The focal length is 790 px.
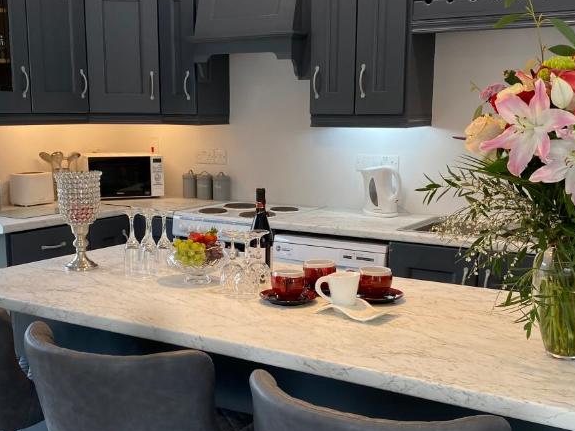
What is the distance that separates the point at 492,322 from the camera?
84.0 inches

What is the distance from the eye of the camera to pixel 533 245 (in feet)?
5.93

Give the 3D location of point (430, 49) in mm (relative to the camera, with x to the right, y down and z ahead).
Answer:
(762, -883, 4324)

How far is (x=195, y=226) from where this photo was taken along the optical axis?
453 centimetres

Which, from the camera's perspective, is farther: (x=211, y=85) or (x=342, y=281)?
(x=211, y=85)

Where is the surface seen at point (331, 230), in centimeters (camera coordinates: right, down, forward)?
(22, 8, 404)

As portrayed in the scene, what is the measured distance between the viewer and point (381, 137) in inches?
182

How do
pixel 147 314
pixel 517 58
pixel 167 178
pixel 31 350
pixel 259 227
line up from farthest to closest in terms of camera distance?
pixel 167 178, pixel 517 58, pixel 259 227, pixel 147 314, pixel 31 350

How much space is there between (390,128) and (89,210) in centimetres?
219

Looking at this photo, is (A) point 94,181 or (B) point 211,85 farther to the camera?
(B) point 211,85

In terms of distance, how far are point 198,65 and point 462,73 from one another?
155 cm

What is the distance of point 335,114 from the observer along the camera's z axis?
4.33m

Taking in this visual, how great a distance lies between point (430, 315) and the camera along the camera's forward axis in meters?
2.19

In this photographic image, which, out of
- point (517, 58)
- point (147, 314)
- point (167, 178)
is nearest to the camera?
point (147, 314)

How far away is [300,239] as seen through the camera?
4136mm

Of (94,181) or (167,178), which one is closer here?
(94,181)

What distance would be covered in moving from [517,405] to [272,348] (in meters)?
0.58

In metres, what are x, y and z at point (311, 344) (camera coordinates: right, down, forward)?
(0.06, 0.31, 1.90)

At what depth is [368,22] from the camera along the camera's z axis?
4.16 m

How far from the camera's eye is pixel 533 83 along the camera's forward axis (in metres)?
1.62

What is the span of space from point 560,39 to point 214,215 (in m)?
2.02

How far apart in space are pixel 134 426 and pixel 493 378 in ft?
2.62

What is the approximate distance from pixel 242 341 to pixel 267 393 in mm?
432
